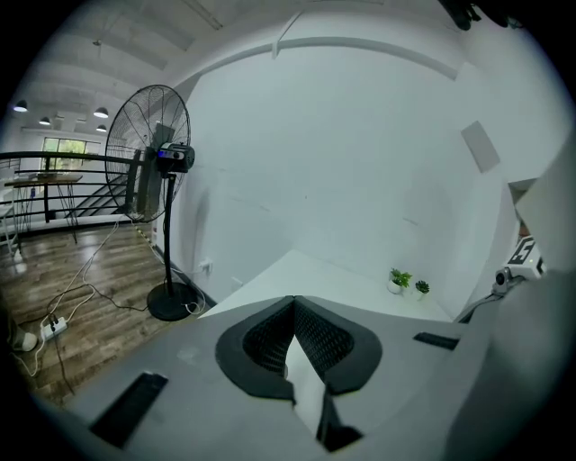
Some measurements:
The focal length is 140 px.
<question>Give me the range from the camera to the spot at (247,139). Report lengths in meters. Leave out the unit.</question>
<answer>0.671</answer>
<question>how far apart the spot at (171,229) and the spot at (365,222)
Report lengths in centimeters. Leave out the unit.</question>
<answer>149.8</answer>
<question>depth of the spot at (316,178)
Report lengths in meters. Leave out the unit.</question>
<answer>0.575</answer>
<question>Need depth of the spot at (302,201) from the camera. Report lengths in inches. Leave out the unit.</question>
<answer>23.8</answer>
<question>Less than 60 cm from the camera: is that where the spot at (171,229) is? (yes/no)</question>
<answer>No</answer>
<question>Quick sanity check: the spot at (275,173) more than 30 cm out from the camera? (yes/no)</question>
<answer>Yes</answer>
